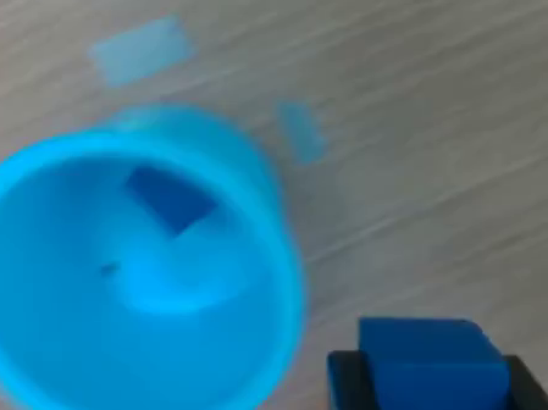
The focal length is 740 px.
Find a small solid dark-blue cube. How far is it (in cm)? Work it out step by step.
Pixel: (426, 367)
Opposite edges: (371, 374), (507, 374)
Size in the image = 507 - 371 = 136 px
Real size ≈ 2.5 cm
Distance = focal length × real size / size in the image = 740 × 2.5 / 136 = 13.6 cm
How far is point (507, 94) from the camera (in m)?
0.26
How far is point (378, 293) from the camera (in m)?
0.29
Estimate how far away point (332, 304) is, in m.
0.29
